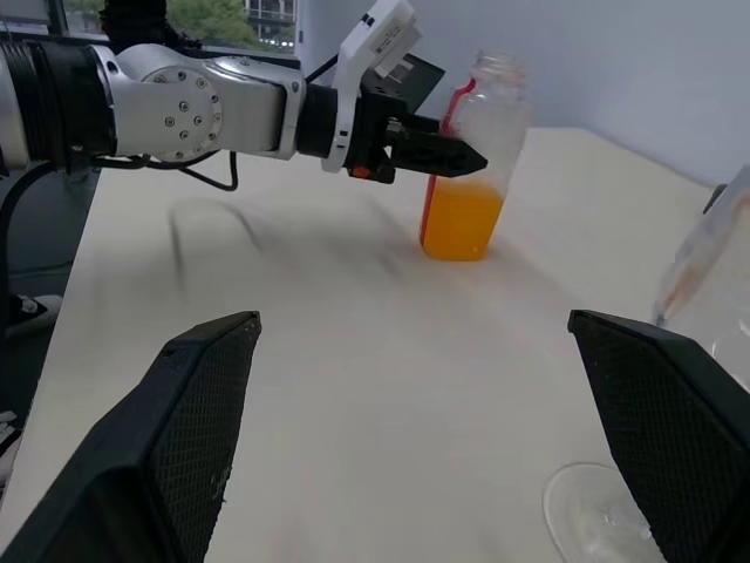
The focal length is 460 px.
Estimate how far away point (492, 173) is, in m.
0.351
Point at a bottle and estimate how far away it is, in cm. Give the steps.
Position in the image: (488, 114)
Edge pixels: (441, 259), (508, 56)
Apparent span = √((508 - 441)² + (259 - 56)²) = 214 px
Physical span ≈ 16.1 cm
Distance from the camera = focal length × physical span / apparent span = 460 × 16.1 / 214 = 34.6 cm
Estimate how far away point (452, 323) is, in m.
0.325
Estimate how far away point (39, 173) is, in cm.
28.1
